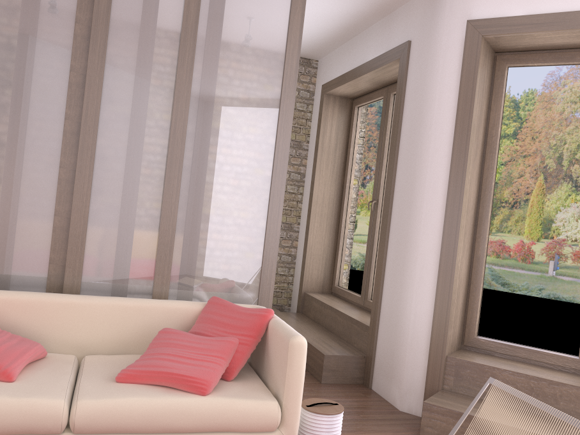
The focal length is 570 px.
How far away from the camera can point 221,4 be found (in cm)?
370

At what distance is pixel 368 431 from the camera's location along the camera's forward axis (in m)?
3.71

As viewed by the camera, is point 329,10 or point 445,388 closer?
point 445,388

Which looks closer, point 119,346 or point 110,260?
point 119,346

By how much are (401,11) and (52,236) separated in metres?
3.35

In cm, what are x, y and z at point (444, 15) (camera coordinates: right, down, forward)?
(114, -149, 416)

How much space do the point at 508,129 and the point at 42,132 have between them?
3.24m

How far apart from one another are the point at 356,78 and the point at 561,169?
229 cm

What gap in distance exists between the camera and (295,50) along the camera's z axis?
384cm

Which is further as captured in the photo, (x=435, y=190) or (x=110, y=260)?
(x=435, y=190)

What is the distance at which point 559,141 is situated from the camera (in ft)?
13.2

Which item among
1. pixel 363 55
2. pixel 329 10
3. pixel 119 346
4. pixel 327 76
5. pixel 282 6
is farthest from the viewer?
pixel 327 76

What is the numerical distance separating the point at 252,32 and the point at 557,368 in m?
3.14

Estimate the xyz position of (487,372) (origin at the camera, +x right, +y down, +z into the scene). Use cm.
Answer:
(135, 107, 386)

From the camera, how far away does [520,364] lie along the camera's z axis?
400cm

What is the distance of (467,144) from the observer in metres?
3.99

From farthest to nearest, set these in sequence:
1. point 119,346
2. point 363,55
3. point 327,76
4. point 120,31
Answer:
point 327,76
point 363,55
point 120,31
point 119,346

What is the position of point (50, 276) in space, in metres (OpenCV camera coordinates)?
(-1.49, 0.37, 3.54)

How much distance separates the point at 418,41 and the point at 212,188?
211cm

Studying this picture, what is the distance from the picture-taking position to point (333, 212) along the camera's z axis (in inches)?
258

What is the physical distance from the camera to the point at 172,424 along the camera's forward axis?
104 inches

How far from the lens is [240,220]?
380 cm

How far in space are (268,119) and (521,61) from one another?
1960 mm
